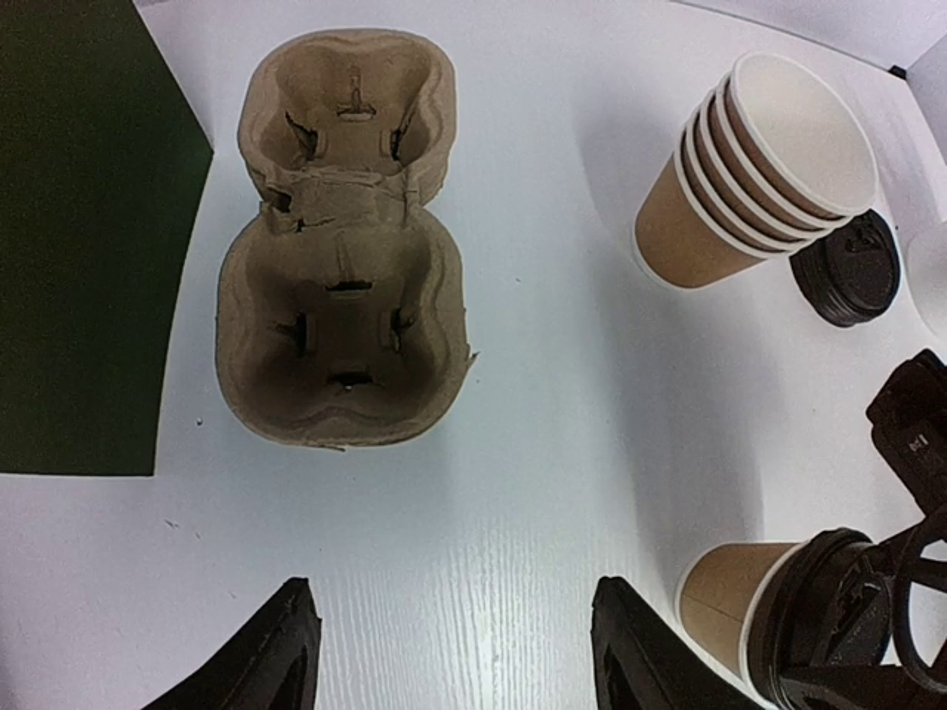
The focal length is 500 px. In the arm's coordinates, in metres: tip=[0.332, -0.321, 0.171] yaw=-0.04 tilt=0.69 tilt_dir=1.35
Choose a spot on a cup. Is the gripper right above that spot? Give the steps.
Cup: at (730, 601)
Spot straight below the gripper: (414, 520)
Offset right in the image ≈ 0.144 m
Offset up in the image ≈ -0.042 m
Image right, in the arm's axes = (cos(yaw), sin(yaw)) = (cos(-0.04), sin(-0.04)) = (0.999, -0.040)
Image up, in the arm's axes = (-sin(yaw), cos(yaw)) = (0.040, 0.999)
Move = offset right · image right + offset up · image up = 0.144 · (0.999, -0.040) + (-0.042) · (0.040, 0.999) = (0.142, -0.048) m
Target = tip + move = (0.332, -0.321) + (0.142, -0.048) = (0.474, -0.369) m
Length of the move = √(0.142² + (-0.048)²) = 0.150 m
Lined up (within 0.02 m)? 0.150 ≥ 0.02, so no
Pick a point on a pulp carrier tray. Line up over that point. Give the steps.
Pulp carrier tray: at (341, 250)
Spot straight below the gripper: (414, 520)
Offset right in the image ≈ -0.038 m
Offset up in the image ≈ 0.125 m
Image right, in the arm's axes = (cos(yaw), sin(yaw)) = (cos(-0.04), sin(-0.04)) = (0.999, -0.040)
Image up, in the arm's axes = (-sin(yaw), cos(yaw)) = (0.040, 0.999)
Move = offset right · image right + offset up · image up = -0.038 · (0.999, -0.040) + 0.125 · (0.040, 0.999) = (-0.033, 0.126) m
Target = tip + move = (0.332, -0.321) + (-0.033, 0.126) = (0.299, -0.195) m
Length of the move = √((-0.033)² + 0.126²) = 0.130 m
Lined up before moving (within 0.02 m)? 0.130 ≥ 0.02, so no
